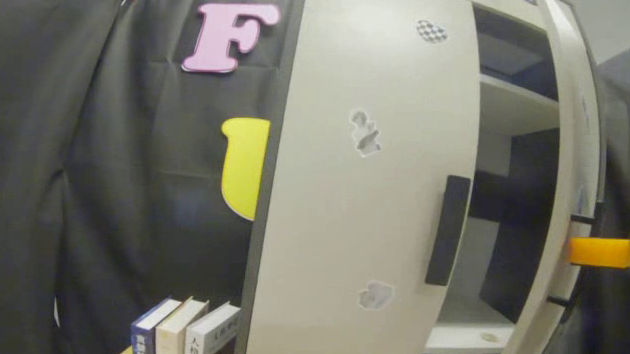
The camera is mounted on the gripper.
> Distance of the spot at pixel <361, 30> relative to the spot at pixel <424, 16>, in centimeters? Roughly is fine.
11 centimetres.
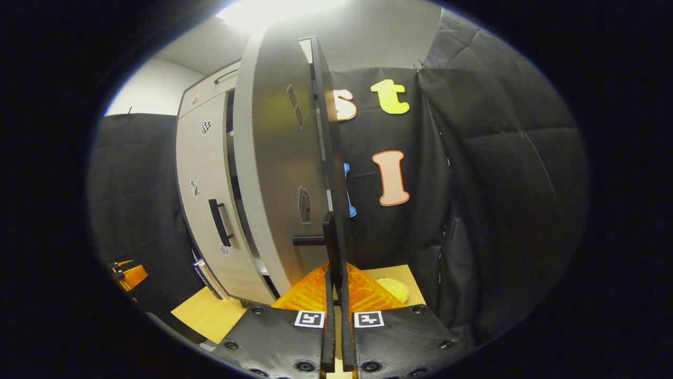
> Distance of the spot at pixel <220, 134> relative to the spot at pixel <437, 82>, in centimeters? Roughly is fine.
87 centimetres.
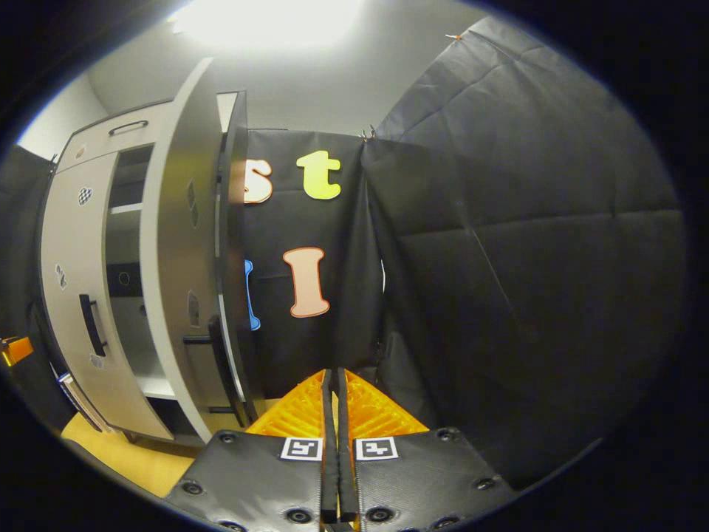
> Distance of the spot at pixel <509, 348> relative to the spot at pixel <416, 196>, in centimeters? Roughly is fine.
50 centimetres.
